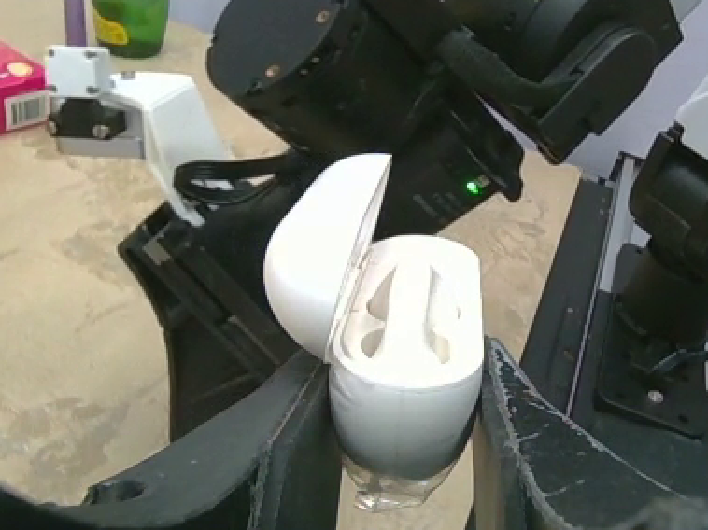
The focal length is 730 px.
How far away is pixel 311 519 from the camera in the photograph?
0.100 m

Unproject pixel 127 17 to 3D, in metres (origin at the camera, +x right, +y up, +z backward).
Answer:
(-0.207, 0.228, -0.690)

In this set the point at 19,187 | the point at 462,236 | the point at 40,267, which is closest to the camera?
the point at 40,267

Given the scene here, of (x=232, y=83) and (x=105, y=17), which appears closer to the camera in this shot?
(x=232, y=83)

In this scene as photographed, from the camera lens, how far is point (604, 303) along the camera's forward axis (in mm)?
521

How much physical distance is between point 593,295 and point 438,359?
44.8 centimetres

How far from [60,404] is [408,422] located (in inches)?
12.59

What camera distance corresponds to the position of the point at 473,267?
0.132m

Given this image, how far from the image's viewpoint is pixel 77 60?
275mm

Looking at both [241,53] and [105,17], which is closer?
[241,53]

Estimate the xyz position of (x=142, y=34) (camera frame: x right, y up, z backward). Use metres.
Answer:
(-0.197, 0.218, -0.705)

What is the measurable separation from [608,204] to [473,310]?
58.9 centimetres

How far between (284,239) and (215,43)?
0.489 feet

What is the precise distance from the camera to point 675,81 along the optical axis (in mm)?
677

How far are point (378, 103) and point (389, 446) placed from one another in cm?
15.0

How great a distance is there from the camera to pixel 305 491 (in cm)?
9.5

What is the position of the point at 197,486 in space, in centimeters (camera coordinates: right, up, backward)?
(-1.6, -2.2, -7.7)

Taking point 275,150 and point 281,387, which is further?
point 275,150

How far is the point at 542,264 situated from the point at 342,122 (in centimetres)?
36.0

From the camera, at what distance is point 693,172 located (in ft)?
1.342

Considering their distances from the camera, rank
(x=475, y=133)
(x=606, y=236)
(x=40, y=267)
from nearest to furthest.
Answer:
(x=475, y=133)
(x=40, y=267)
(x=606, y=236)

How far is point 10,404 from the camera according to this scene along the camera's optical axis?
1.246ft

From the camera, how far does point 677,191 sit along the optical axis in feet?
1.366
